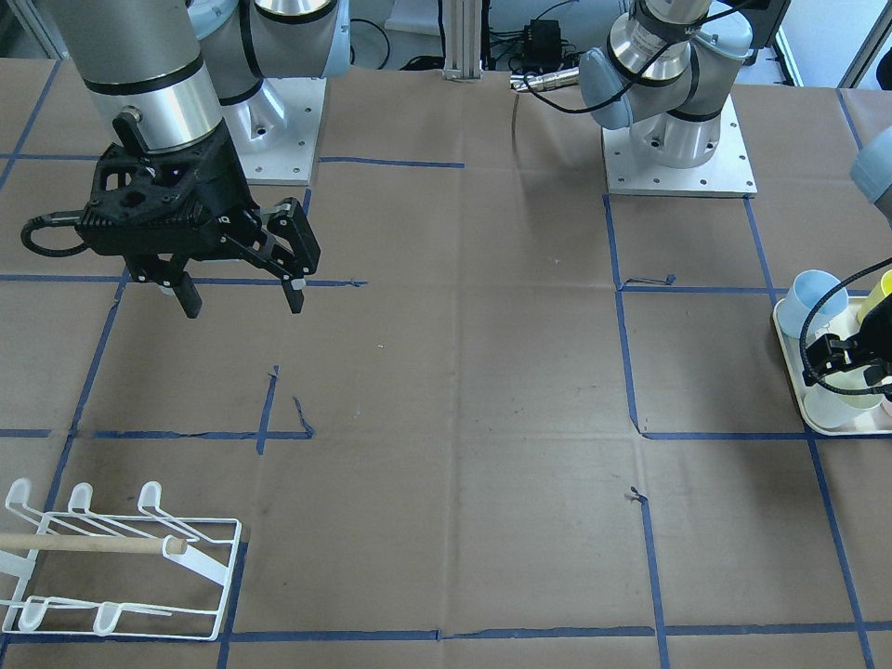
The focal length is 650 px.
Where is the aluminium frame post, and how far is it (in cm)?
(463, 18), 108.8 cm
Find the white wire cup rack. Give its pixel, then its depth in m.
(146, 572), 0.747 m
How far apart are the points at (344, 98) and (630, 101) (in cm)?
53.8
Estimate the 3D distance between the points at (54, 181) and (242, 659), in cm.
81.2
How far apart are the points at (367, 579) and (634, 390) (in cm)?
42.4
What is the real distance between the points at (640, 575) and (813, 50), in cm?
253.5
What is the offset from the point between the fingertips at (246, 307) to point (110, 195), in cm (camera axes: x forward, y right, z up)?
-17.0, -1.8, 6.2
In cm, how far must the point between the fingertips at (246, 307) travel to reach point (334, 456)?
31.0
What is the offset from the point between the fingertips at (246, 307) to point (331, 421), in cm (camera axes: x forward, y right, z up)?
27.8, 0.0, -13.8
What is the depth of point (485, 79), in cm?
117.8
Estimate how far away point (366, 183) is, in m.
1.06
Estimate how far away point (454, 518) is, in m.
0.80
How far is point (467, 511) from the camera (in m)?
0.80
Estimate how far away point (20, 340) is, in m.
0.90
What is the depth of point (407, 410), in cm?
87.0
